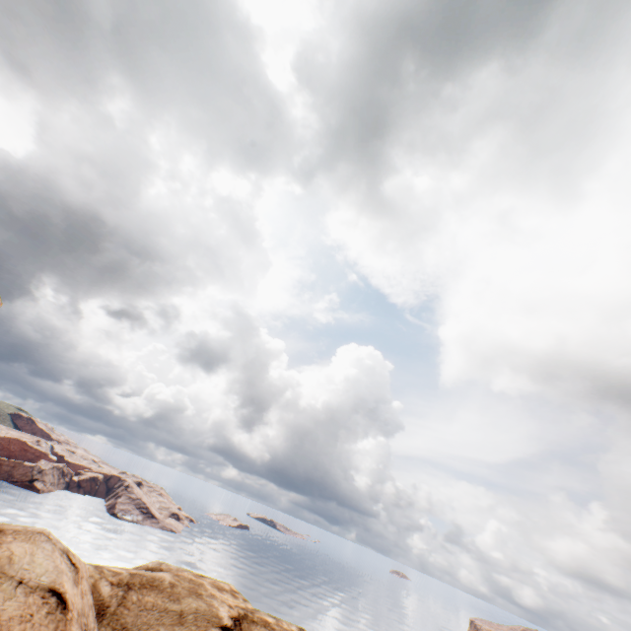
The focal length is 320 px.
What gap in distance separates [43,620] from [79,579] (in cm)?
122

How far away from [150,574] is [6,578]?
3800 millimetres

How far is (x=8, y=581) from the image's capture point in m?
3.21

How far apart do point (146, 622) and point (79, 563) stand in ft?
5.86

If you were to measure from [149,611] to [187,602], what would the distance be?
62 cm

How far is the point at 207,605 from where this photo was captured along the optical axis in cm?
569

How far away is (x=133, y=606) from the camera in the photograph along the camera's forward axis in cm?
535

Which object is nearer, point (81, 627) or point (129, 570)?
point (81, 627)

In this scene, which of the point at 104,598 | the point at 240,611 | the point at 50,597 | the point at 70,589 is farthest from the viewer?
the point at 240,611

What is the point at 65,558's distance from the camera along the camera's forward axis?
13.7 feet

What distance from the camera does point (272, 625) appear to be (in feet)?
18.7

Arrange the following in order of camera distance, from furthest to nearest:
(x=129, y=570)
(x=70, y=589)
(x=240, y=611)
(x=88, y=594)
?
(x=129, y=570)
(x=240, y=611)
(x=88, y=594)
(x=70, y=589)

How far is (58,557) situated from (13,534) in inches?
24.0

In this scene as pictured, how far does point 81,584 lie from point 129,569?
2851 mm

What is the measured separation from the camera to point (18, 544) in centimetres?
377

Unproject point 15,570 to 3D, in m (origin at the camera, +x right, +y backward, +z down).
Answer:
(-3.24, -3.40, 2.75)

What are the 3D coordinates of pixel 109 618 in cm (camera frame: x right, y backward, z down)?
(-326, -500, 480)

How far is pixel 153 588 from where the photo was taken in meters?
5.89

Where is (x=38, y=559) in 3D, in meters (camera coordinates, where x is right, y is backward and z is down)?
(-3.29, -3.75, 2.90)

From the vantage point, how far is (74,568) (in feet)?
13.8

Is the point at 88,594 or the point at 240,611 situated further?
the point at 240,611

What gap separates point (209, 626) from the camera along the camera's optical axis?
199 inches

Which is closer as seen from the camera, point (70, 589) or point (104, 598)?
point (70, 589)
